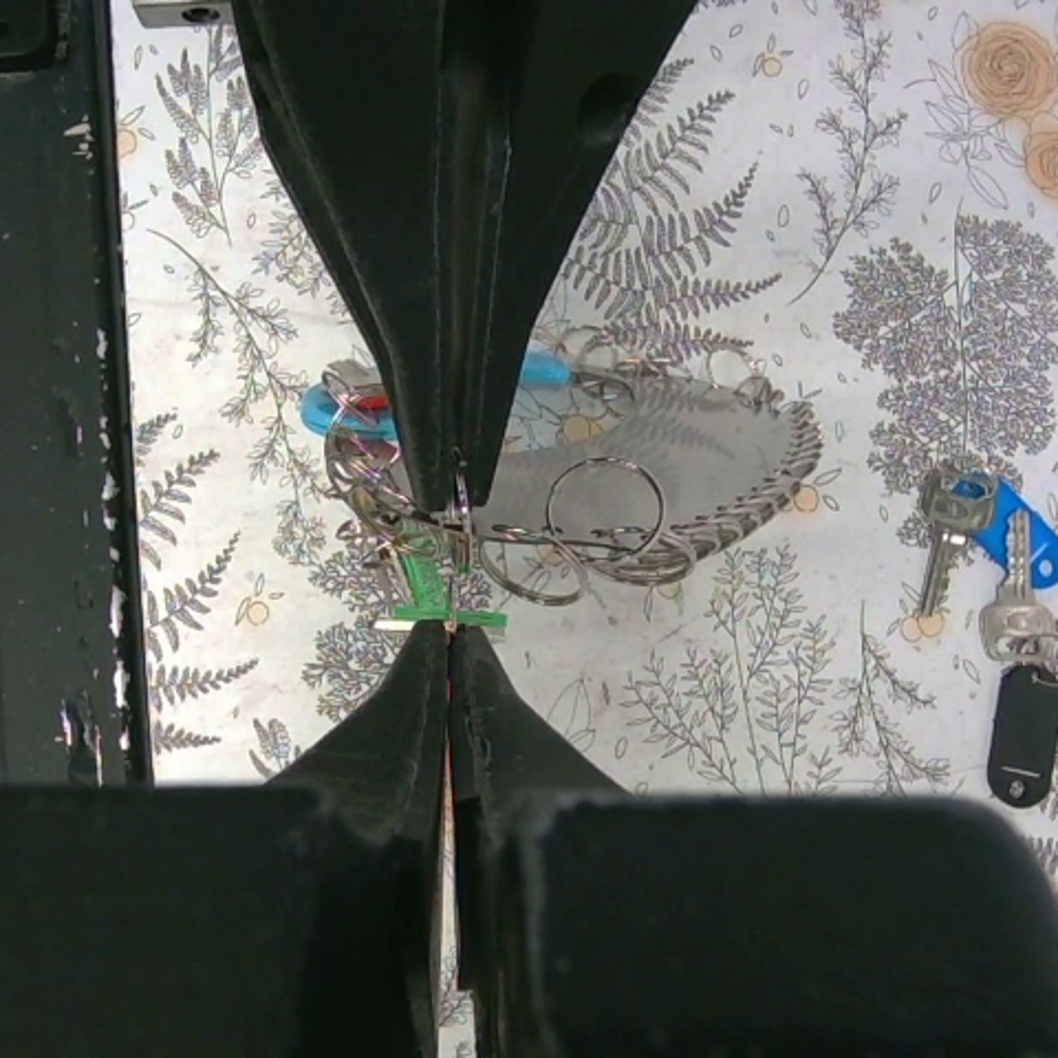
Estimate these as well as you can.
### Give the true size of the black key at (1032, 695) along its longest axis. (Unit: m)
It's about 0.048 m long.

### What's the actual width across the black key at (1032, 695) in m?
Around 0.022 m, I'd say.

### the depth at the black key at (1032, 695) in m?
It's about 0.293 m away.

